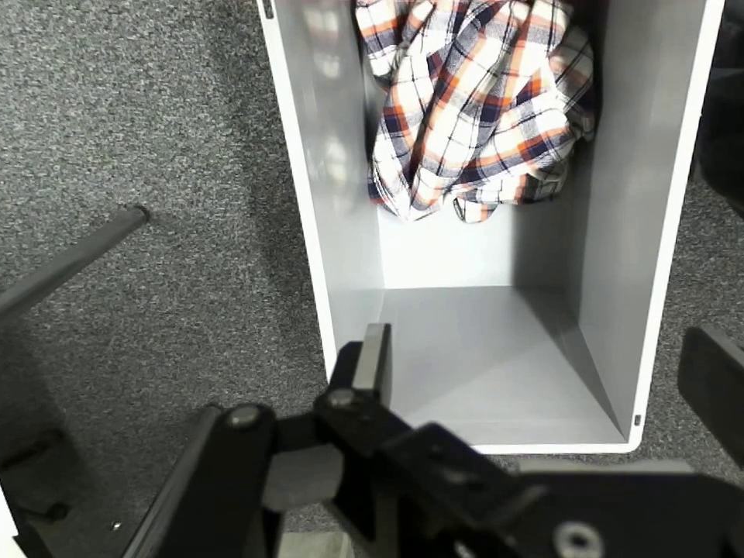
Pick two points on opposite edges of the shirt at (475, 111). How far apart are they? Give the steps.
Real size ≈ 29.8 cm
Opposite edges: (383, 111), (594, 111)
Size in pixels = 594 - 383 = 211 px
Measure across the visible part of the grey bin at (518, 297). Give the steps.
Real size ≈ 38.5 cm
Opposite edges: (303, 226), (676, 226)
Size in pixels = 676 - 303 = 373 px
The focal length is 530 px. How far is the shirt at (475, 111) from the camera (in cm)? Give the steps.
Depth = focal length * real size / size in pixels = 530 * 29.8 / 211 = 74.9 cm
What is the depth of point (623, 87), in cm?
65.9
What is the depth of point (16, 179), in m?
1.311
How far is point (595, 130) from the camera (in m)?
0.783
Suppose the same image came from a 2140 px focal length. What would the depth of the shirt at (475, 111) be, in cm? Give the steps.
Depth = focal length * real size / size in pixels = 2140 * 29.8 / 211 = 302.2 cm
